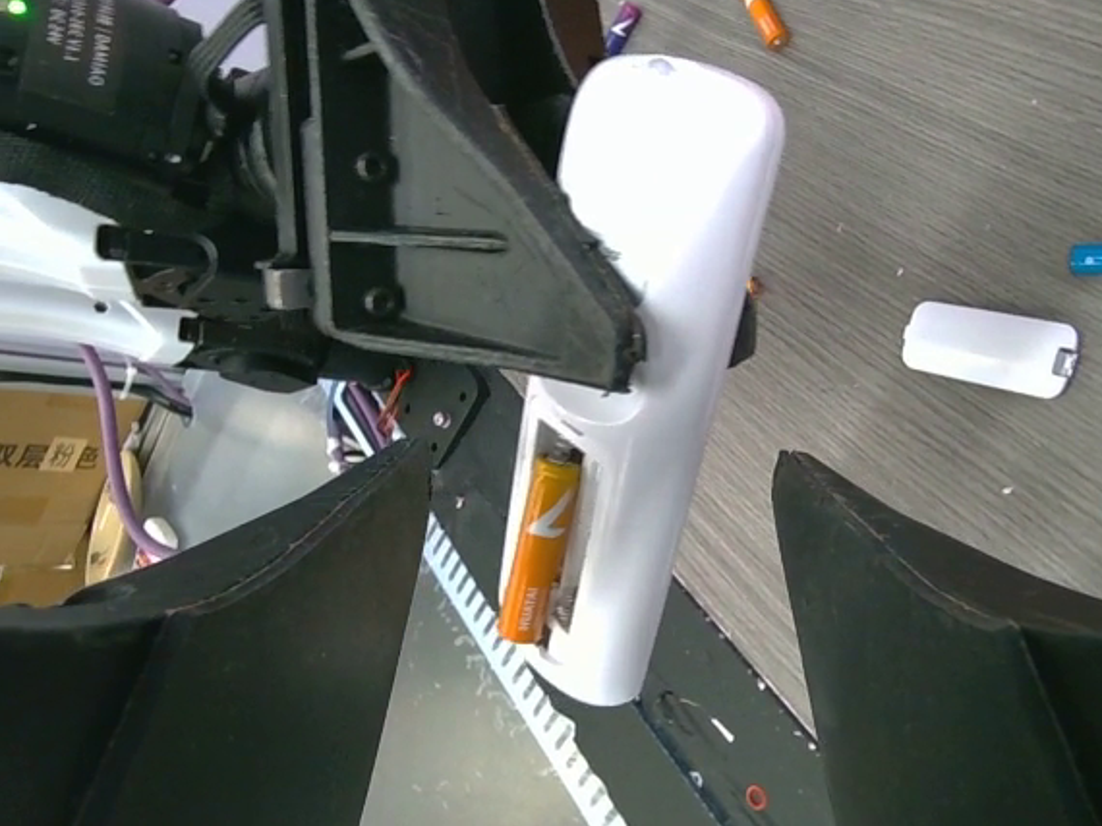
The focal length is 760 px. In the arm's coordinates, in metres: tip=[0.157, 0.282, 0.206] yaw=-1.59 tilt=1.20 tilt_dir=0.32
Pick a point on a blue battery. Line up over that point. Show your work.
Blue battery: pixel (1089, 258)
Spot straight below the gripper: (599, 460)
Offset right in the picture ≈ 0.065 m
Offset up in the picture ≈ 0.076 m
Picture right, in the arm's axes = (cos(yaw), sin(yaw)) = (cos(-1.59), sin(-1.59)) = (-0.019, -1.000)
Picture up, in the arm's axes = (-sin(yaw), cos(yaw)) = (1.000, -0.019)
Move = offset right × picture right + offset up × picture up = 0.065 × (-0.019, -1.000) + 0.076 × (1.000, -0.019) = (0.075, -0.066) m
New position = tip + move = (0.157, 0.282) + (0.075, -0.066) = (0.232, 0.216) m
Distance to move = √(0.075² + (-0.066)²) = 0.100 m
Already lined up (within 0.02 m)? 0.100 ≥ 0.02, so no
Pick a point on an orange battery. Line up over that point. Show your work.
Orange battery: pixel (557, 474)
Spot straight below the gripper: (599, 460)
Offset right in the picture ≈ -0.014 m
Offset up in the picture ≈ -0.002 m
Picture right, in the arm's axes = (cos(yaw), sin(yaw)) = (cos(-1.59), sin(-1.59)) = (-0.019, -1.000)
Picture up, in the arm's axes = (-sin(yaw), cos(yaw)) = (1.000, -0.019)
Move = offset right × picture right + offset up × picture up = -0.014 × (-0.019, -1.000) + (-0.002) × (1.000, -0.019) = (-0.002, 0.014) m
New position = tip + move = (0.157, 0.282) + (-0.002, 0.014) = (0.155, 0.296) m
Distance to move = √((-0.002)² + 0.014²) = 0.014 m
Already lined up (within 0.02 m)? 0.014 < 0.02, so yes
